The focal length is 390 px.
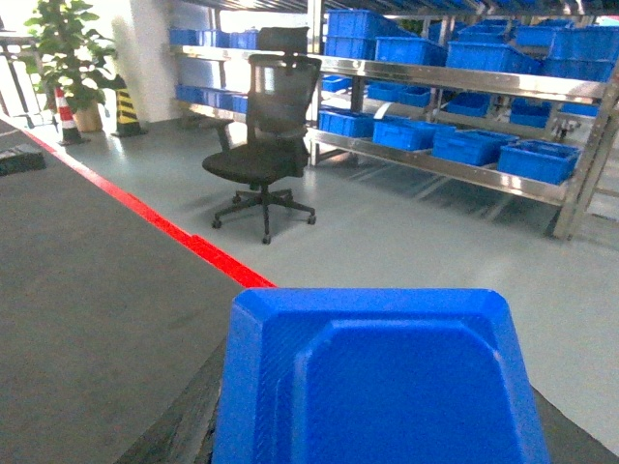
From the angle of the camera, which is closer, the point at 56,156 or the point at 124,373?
the point at 124,373

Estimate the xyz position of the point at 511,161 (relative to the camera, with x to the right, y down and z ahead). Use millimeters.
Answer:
(1144, -476, 2327)

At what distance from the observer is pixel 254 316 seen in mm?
65

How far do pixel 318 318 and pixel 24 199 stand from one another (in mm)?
1012

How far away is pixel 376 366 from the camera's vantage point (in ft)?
0.202

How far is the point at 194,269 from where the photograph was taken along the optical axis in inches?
24.38

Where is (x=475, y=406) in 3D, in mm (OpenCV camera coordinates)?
(24, 25, 60)

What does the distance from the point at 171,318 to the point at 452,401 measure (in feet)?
1.671

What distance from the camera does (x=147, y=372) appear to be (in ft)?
1.424

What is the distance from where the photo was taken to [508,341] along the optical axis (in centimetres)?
6.6

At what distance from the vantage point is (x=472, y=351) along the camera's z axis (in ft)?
0.206

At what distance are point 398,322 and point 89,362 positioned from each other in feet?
1.587

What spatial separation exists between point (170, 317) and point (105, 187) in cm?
55.4

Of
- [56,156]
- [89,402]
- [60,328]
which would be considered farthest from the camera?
[56,156]

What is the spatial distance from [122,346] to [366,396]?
1.592 ft

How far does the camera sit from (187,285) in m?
0.581

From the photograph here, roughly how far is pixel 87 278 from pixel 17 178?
55.6 centimetres

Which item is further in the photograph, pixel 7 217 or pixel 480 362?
pixel 7 217

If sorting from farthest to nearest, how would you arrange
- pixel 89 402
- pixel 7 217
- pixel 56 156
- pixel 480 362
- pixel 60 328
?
pixel 56 156 > pixel 7 217 > pixel 60 328 > pixel 89 402 > pixel 480 362

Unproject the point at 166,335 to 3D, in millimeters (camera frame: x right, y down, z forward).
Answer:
(-190, 118, 485)

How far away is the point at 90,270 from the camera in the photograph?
61.1 cm

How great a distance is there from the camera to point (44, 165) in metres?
1.006

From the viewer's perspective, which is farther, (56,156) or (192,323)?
(56,156)
